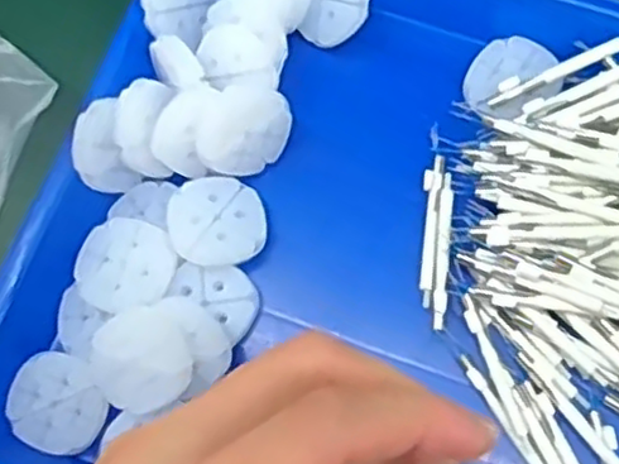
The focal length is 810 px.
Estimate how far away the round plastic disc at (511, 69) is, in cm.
31.4
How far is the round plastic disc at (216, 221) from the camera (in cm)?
30.4
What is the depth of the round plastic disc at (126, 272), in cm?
30.3
